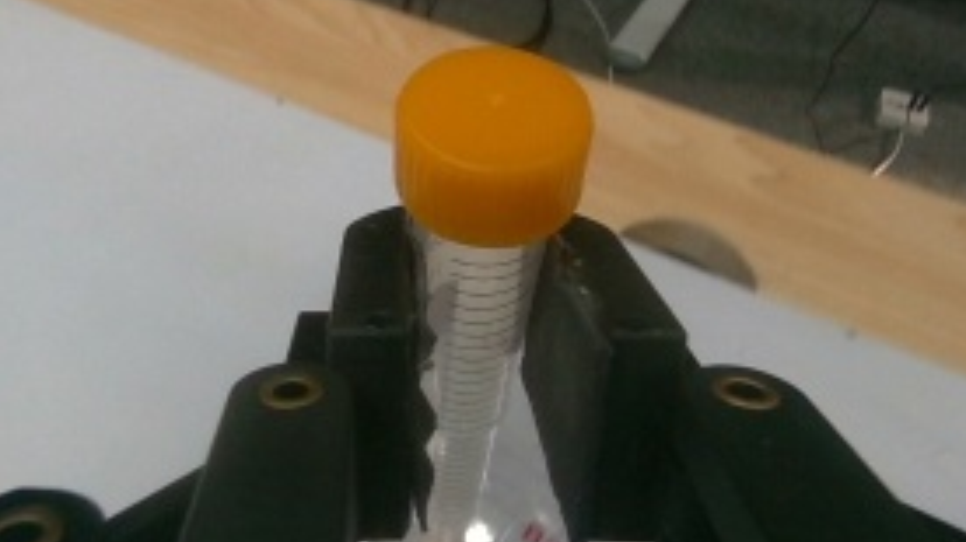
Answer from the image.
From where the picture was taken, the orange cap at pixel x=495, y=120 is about 6.5 cm away.
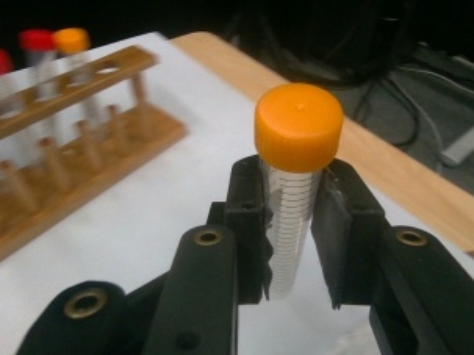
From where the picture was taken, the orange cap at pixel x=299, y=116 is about 6.4 cm away.
